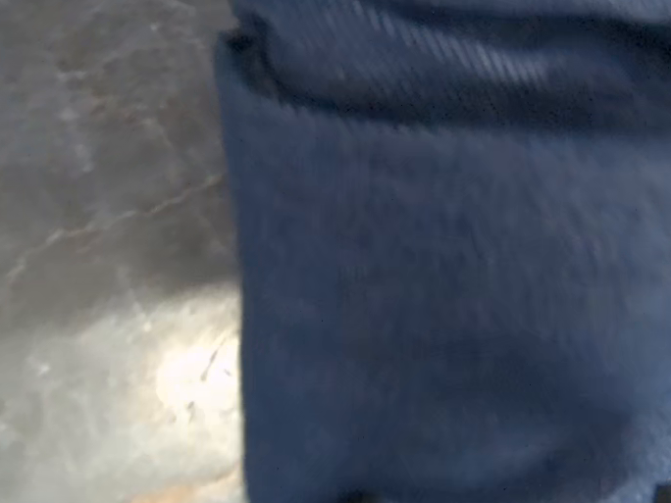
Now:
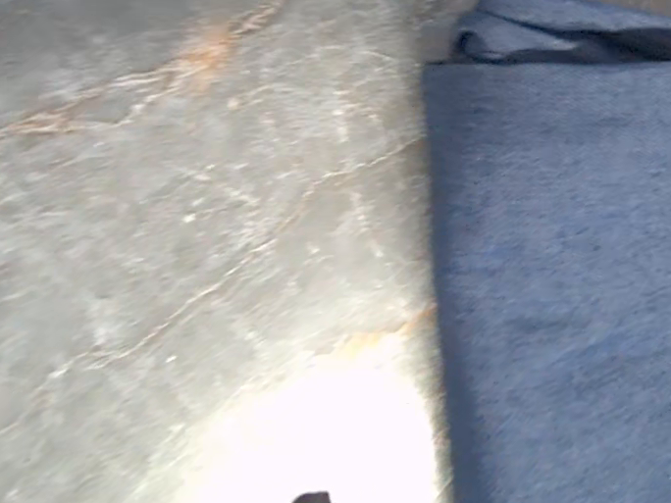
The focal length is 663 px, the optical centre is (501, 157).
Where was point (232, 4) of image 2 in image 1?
out of view
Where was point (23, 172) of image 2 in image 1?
out of view
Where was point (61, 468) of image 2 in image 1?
out of view
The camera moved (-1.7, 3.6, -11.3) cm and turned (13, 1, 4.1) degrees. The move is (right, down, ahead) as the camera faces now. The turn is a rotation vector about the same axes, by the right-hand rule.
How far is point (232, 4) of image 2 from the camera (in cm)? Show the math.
In image 1: out of view, so can't triangulate
Estimated depth ≈ 20.1 cm
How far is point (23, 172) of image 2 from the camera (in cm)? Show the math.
In image 1: out of view, so can't triangulate
Estimated depth ≈ 18.3 cm
